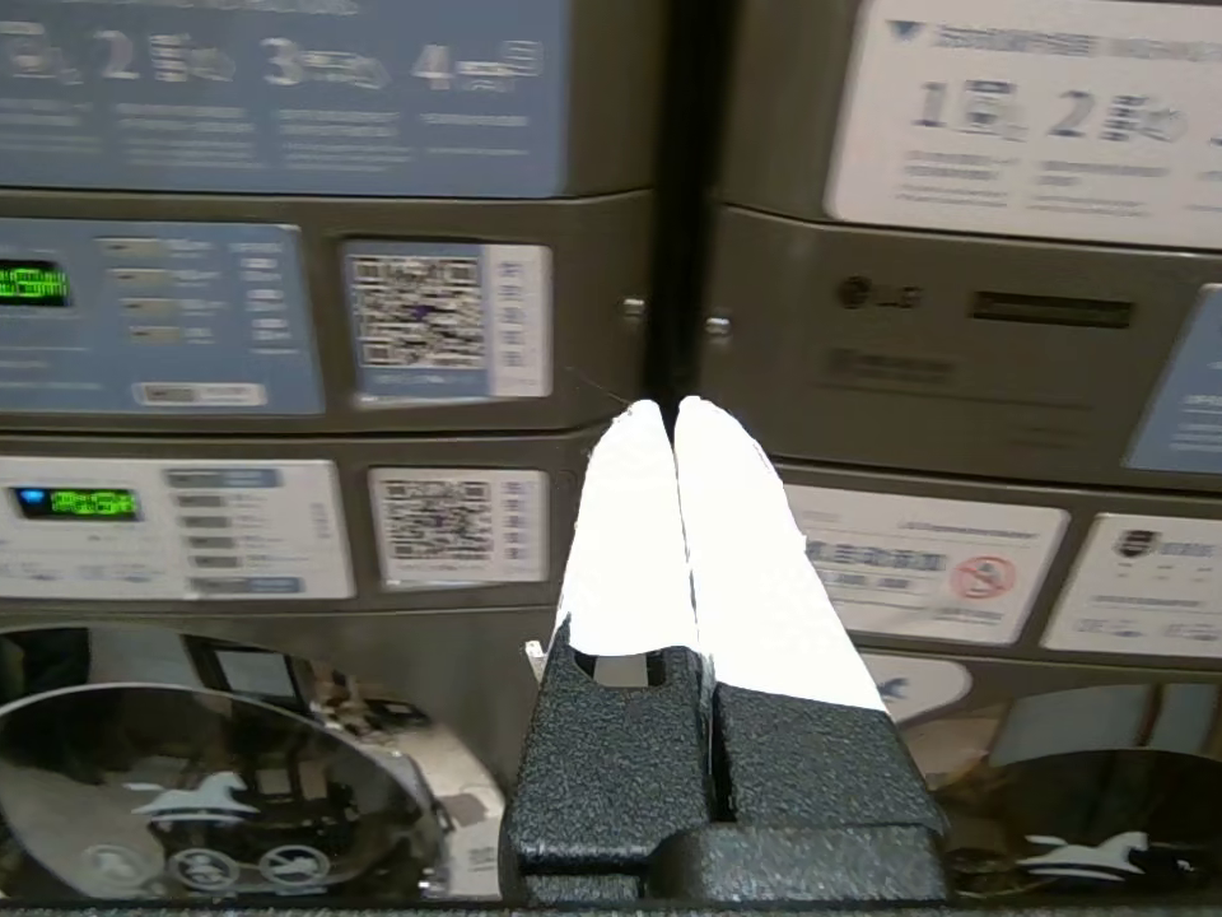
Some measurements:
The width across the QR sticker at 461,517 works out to 99 millimeters.
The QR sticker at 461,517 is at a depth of 494 millimeters.
